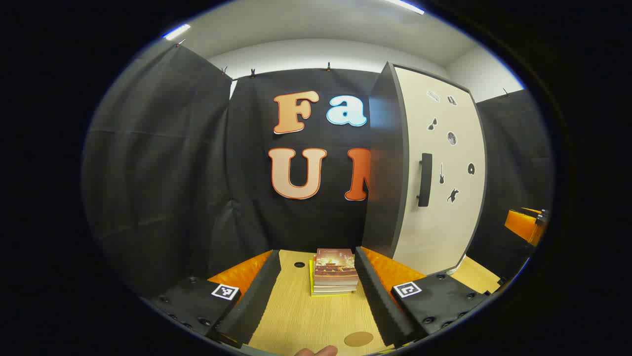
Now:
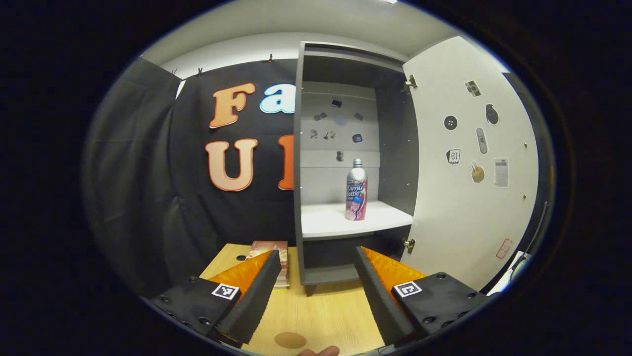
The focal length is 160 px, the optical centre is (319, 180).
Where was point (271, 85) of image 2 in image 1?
[335, 95]
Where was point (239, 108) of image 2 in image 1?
[305, 115]
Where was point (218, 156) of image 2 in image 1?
[283, 163]
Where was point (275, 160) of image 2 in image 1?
[343, 171]
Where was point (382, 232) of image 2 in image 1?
hidden
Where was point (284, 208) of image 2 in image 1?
[352, 218]
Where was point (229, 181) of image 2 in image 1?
[293, 189]
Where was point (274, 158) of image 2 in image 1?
[342, 169]
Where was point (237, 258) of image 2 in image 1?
[294, 264]
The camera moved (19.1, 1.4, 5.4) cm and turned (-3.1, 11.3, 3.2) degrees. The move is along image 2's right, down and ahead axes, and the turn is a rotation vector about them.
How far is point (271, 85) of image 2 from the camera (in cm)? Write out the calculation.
In image 1: (335, 95)
Lens distortion: too large to triangulate
Depth by eye ≈ 78.2 cm
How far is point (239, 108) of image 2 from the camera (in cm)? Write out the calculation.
In image 1: (305, 115)
Lens distortion: too large to triangulate
Depth by eye ≈ 76.3 cm
